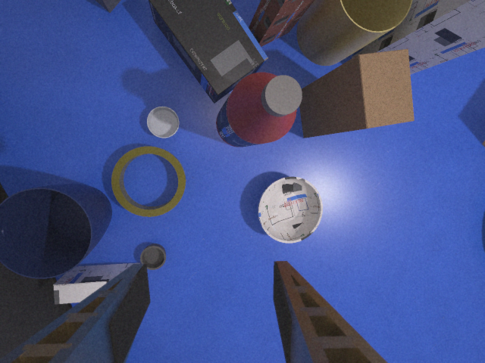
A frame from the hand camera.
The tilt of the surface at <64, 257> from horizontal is 86°.
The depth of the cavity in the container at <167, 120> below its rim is 14 millimeters.
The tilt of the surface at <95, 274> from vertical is 0°.
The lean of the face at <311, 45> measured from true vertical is 1°.
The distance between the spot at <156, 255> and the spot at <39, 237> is 145 millimeters.
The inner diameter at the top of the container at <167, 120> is 40 millimeters.
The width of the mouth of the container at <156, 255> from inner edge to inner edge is 30 millimeters.
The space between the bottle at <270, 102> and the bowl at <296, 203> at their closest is 61 millimeters.
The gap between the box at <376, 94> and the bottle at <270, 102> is 62 millimeters.
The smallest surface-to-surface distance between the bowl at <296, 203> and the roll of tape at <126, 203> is 106 millimeters.
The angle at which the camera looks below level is 78°.
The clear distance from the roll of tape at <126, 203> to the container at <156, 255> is 43 millimeters.
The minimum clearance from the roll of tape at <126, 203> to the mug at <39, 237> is 13 millimeters.
